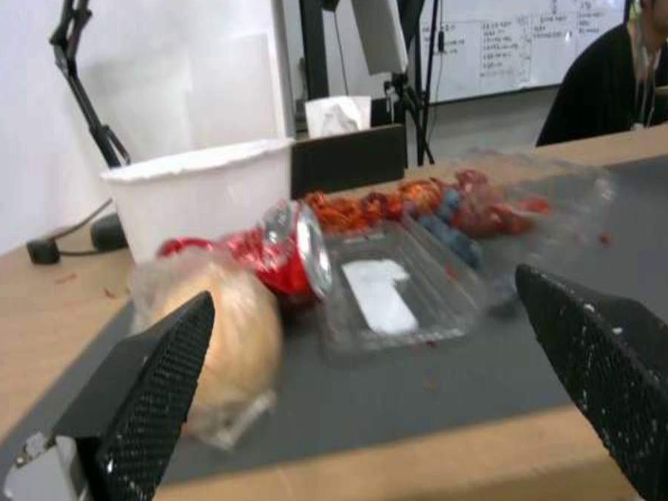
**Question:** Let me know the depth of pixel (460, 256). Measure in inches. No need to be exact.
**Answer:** 13

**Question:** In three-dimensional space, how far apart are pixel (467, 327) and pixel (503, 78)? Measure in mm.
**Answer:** 2708

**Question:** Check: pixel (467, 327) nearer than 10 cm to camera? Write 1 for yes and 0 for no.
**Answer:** 0

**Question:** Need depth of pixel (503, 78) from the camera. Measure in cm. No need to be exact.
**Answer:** 254

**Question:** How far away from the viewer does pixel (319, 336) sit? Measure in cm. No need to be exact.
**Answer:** 26

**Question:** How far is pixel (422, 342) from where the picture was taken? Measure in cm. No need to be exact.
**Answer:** 24

